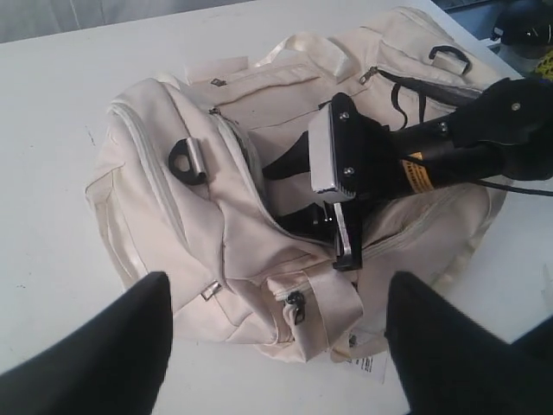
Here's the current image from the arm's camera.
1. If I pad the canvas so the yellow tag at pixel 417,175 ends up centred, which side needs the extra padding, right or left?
right
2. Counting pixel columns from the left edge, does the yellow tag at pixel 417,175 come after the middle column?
yes
